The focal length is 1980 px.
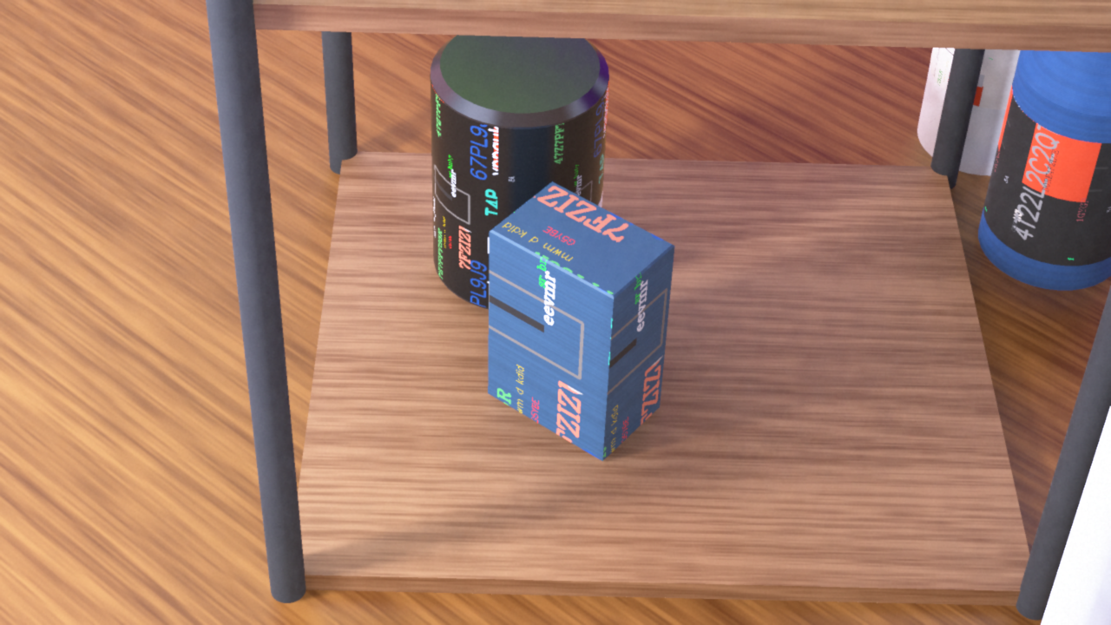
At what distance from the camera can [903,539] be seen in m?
0.78

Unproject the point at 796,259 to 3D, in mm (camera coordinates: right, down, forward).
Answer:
(109, -24, 897)

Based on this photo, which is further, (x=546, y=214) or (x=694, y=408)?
(x=694, y=408)

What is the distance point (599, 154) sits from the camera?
2.718 ft

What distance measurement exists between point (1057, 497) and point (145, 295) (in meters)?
0.41

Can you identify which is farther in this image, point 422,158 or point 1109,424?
point 422,158

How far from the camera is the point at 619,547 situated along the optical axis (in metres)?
0.77

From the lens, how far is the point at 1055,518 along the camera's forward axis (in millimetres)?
724

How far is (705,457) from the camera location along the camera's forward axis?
2.649 ft

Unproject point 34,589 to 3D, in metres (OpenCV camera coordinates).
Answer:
(-0.200, 0.106, 0.759)

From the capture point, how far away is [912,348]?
2.813 feet

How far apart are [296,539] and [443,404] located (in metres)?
0.11

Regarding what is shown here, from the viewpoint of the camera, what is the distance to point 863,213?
0.92 meters

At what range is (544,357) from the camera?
2.589 ft

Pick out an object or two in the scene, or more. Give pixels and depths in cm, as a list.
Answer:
- box (577,319): 76.2 cm

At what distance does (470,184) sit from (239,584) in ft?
0.62

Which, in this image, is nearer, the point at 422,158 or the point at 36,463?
the point at 36,463

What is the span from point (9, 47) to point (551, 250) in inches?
15.45
